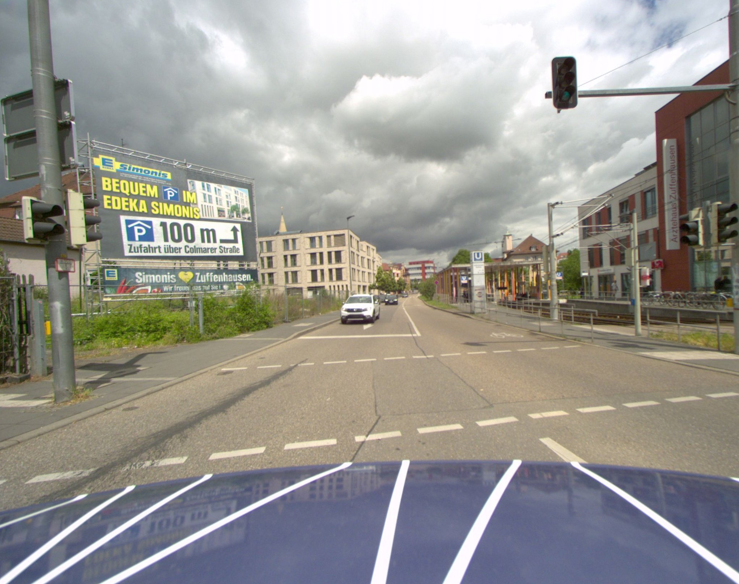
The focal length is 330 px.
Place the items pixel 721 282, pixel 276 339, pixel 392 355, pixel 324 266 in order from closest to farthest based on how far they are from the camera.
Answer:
pixel 392 355
pixel 276 339
pixel 721 282
pixel 324 266

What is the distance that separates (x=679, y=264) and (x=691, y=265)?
1.06 m

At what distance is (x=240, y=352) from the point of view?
1007 centimetres

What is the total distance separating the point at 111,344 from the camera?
11.6 m

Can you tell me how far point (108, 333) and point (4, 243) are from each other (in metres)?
14.6

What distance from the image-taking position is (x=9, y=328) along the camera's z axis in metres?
6.83

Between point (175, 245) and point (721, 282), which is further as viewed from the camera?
point (721, 282)

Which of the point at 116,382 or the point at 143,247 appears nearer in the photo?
the point at 116,382

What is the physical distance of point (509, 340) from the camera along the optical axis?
10.6m

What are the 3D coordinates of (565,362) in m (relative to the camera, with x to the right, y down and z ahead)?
(4.55, 1.62, 7.11)

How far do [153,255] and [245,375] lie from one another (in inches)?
391

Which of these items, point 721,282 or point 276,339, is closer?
point 276,339

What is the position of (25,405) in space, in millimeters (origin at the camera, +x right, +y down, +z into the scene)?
(-5488, 1838, 6003)

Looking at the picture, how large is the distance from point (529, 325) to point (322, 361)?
435 inches

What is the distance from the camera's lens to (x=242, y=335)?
13794mm

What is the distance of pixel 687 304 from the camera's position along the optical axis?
17871mm

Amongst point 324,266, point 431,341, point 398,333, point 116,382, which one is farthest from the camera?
point 324,266

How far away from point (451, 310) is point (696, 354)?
1886 centimetres

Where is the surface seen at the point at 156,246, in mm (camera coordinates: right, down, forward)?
(-8600, -1834, 14671)

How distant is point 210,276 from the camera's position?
16070mm

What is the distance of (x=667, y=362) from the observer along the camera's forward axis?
6.46 meters

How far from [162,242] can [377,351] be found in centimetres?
1086

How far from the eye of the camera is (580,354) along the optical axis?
784cm
